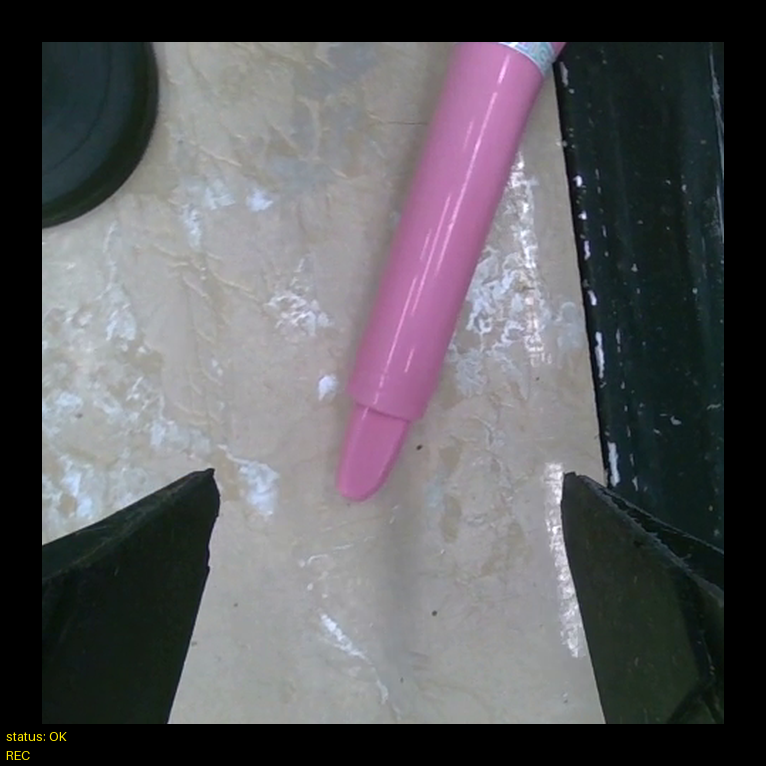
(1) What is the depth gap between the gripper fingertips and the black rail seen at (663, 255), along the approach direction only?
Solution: about 12.6 cm
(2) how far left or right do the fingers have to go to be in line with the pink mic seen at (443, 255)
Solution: 1.6 cm to the right
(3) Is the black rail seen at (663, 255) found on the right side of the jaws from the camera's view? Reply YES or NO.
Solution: YES
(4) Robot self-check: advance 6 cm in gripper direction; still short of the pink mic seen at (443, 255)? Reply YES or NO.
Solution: YES
